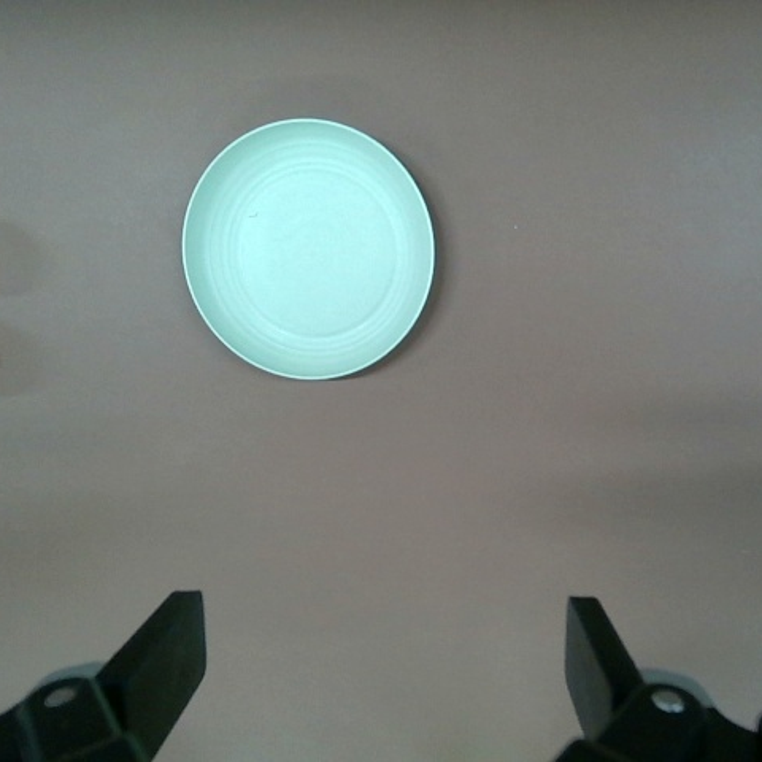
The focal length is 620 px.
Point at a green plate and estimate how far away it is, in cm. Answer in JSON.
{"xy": [310, 248], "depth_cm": 56.6}
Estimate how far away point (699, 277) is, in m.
0.550
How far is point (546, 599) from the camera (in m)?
0.611
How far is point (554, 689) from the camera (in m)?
0.628
